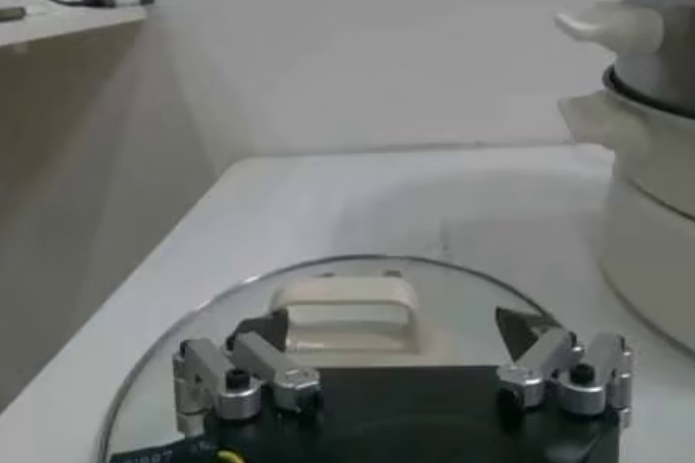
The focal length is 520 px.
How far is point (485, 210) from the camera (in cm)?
51.9
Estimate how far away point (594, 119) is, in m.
0.333
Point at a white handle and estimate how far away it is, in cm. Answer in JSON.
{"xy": [623, 26], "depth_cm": 29.0}
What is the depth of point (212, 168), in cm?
76.2
